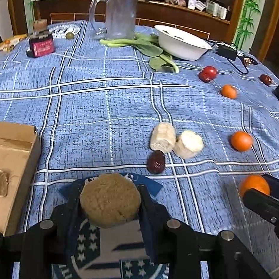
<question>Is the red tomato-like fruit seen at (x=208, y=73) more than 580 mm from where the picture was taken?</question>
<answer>No.</answer>
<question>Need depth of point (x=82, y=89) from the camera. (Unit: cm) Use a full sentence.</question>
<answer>Relative to the camera, point (x=82, y=89) sits at a depth of 26.4 cm.</answer>
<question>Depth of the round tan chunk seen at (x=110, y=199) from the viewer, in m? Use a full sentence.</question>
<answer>The round tan chunk seen at (x=110, y=199) is at a depth of 0.093 m.</answer>
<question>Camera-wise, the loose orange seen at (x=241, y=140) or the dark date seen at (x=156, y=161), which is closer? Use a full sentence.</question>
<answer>Between the loose orange seen at (x=241, y=140) and the dark date seen at (x=156, y=161), the one closer to the camera is the dark date.</answer>
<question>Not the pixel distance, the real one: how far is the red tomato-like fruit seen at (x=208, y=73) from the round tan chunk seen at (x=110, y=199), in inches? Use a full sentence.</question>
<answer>Taking depth into account, the red tomato-like fruit seen at (x=208, y=73) and the round tan chunk seen at (x=110, y=199) are 14.4 in apart.</answer>
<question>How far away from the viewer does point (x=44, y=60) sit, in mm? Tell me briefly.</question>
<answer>From the lens, point (x=44, y=60) is about 300 mm away.</answer>
